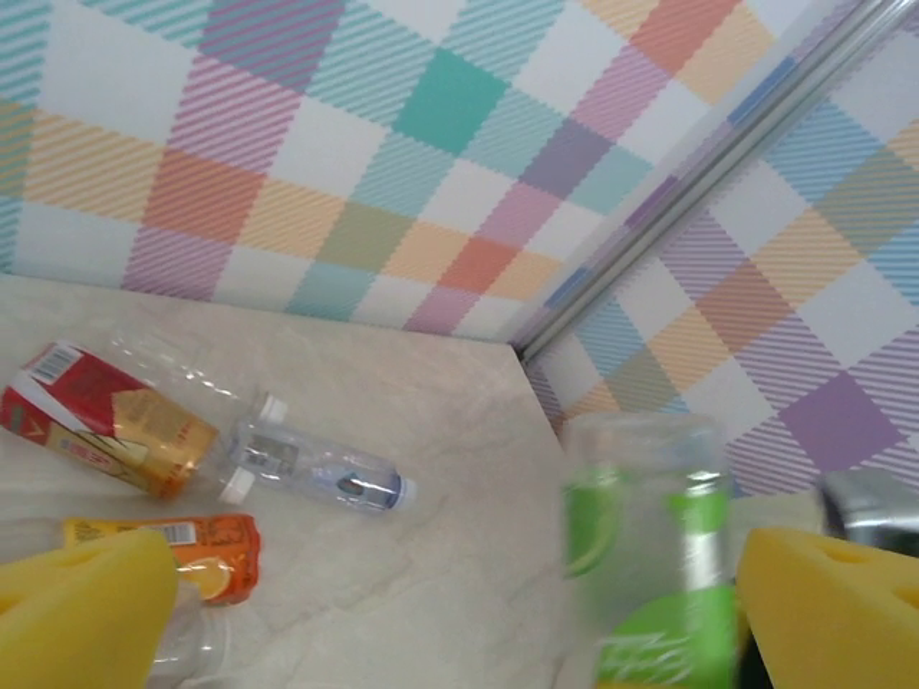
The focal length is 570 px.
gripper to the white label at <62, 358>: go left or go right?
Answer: left
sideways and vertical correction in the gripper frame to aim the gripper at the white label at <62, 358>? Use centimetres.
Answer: left 28.4, down 11.4
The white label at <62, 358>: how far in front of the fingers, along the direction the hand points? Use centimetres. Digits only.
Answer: 29.6
